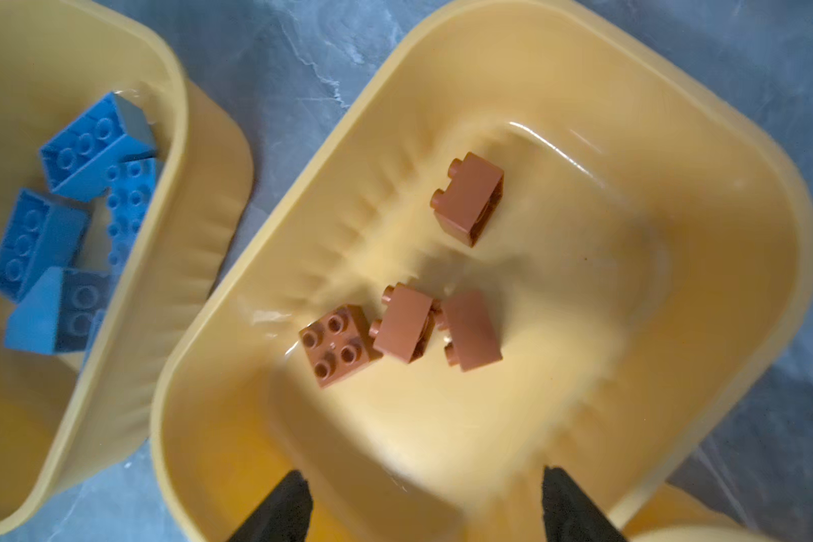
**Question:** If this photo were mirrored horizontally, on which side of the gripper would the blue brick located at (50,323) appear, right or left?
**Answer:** Right.

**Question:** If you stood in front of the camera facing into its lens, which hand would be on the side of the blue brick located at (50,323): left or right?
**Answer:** Right.

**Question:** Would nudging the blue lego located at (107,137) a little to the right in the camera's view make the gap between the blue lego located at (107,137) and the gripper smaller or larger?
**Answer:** Smaller.

